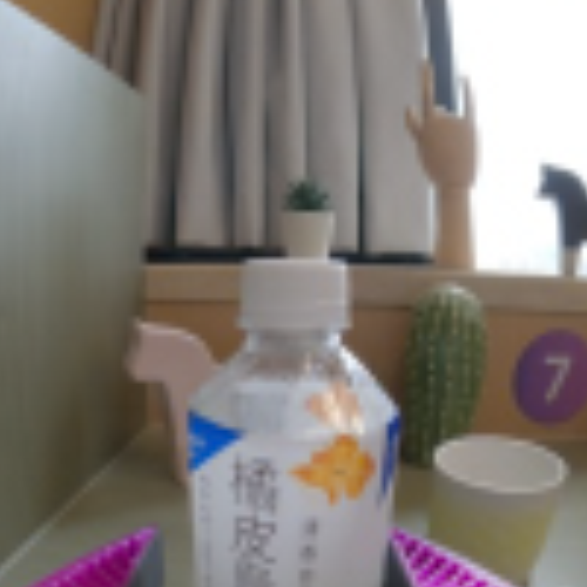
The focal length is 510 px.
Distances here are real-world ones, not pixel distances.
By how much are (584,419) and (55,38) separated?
2.299 feet

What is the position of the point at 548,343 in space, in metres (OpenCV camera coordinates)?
(0.305, 0.054, 0.557)

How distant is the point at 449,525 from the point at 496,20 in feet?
4.113

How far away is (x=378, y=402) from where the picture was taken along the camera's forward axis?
0.460ft

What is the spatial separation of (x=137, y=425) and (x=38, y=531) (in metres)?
0.237

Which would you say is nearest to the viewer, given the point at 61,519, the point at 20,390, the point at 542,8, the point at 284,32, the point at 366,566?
the point at 366,566

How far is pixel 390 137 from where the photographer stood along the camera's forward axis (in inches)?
34.01

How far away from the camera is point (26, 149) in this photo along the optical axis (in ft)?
1.098

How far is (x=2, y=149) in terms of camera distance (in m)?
0.304

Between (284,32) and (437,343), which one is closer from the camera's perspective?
(437,343)

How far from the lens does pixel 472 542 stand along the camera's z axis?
281 millimetres

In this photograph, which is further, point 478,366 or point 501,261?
point 501,261

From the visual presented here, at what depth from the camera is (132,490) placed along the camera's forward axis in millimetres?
441

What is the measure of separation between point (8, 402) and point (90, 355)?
0.453 feet

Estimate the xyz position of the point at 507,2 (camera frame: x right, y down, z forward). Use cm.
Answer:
(57.0, -77.4, 110.6)

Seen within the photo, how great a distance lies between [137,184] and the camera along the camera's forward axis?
0.563 metres

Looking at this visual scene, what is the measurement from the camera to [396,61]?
87.3cm

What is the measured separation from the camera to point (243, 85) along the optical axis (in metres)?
0.836

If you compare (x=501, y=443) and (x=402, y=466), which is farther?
(x=402, y=466)

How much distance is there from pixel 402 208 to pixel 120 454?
1.976ft

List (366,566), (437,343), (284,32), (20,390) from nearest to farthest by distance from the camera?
1. (366,566)
2. (20,390)
3. (437,343)
4. (284,32)

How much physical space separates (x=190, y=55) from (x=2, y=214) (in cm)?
60.3

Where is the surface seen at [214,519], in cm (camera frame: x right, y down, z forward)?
(-2.1, 6.1, 13.0)
